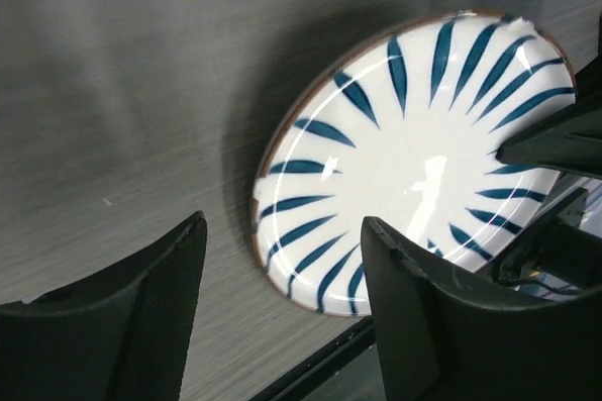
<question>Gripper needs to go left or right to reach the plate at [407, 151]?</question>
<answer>right</answer>
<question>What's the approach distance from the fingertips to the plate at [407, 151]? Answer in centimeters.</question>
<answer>7.3</answer>
